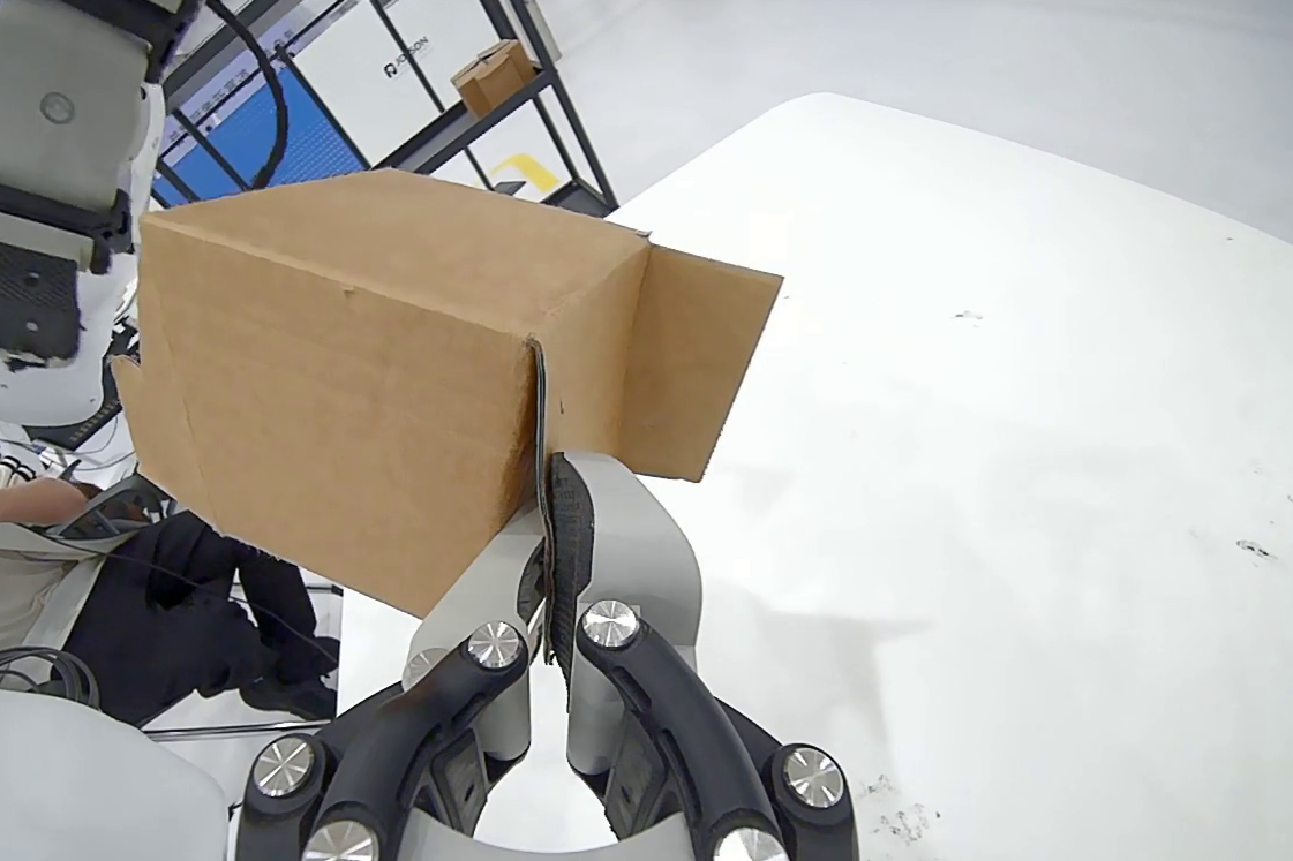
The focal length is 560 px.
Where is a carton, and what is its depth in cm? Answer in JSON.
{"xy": [502, 68], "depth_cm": 110.5}
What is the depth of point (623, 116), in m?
2.55
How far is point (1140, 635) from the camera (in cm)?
18.7
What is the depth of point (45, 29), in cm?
13.4
